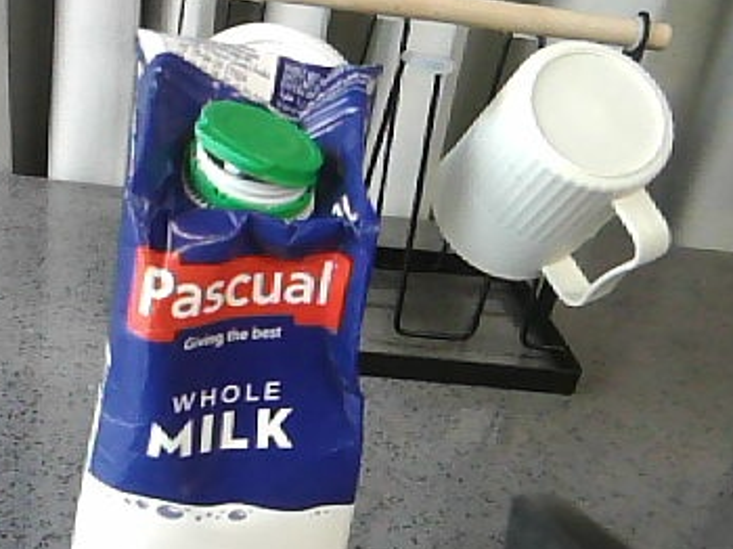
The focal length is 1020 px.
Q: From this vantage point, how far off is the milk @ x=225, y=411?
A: 23.7 cm.
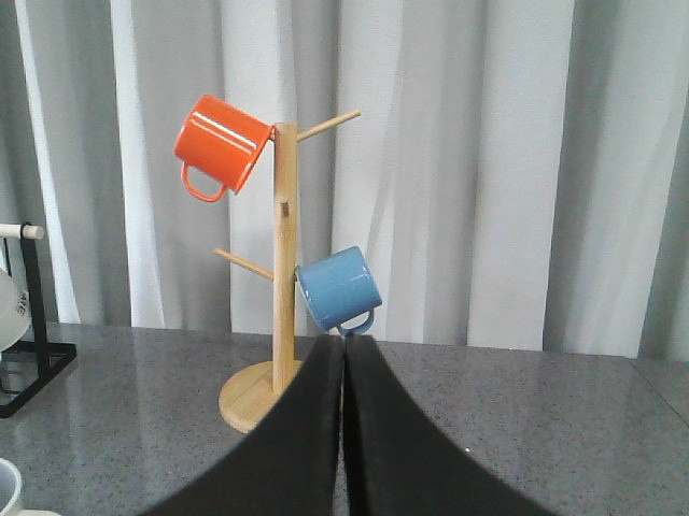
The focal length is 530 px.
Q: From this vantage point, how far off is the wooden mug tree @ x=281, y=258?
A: 51.7 cm.
